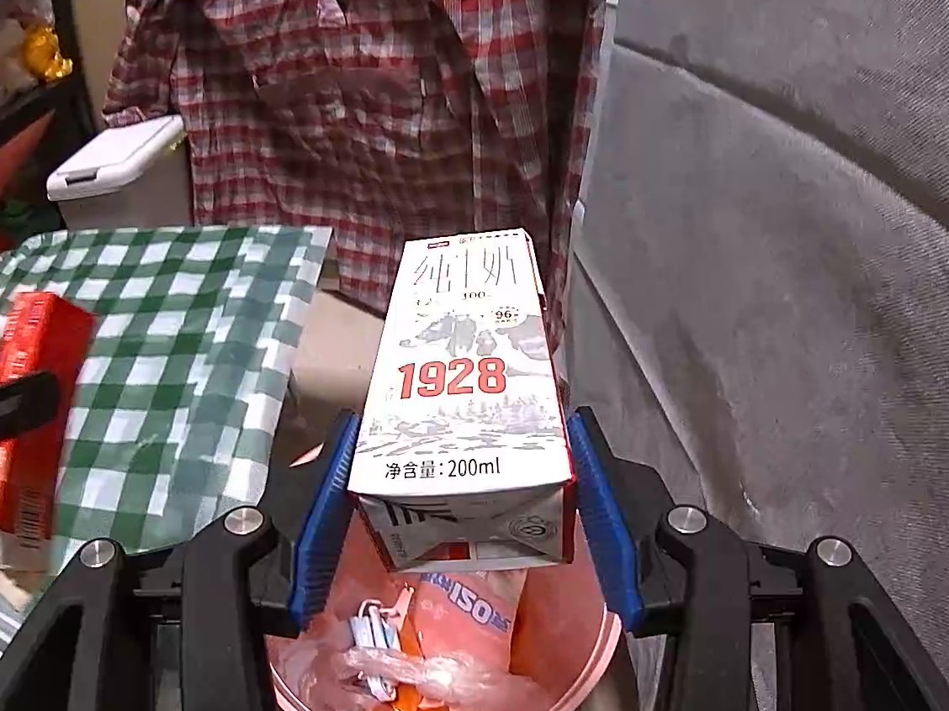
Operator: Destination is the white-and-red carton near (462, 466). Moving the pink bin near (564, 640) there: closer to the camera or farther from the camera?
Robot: closer
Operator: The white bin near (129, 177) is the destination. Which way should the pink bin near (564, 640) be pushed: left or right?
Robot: left
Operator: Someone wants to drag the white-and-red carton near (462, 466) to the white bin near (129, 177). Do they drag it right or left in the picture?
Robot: left
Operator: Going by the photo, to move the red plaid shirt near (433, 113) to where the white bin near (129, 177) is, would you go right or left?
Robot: left
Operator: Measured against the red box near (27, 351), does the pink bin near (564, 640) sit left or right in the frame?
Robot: right
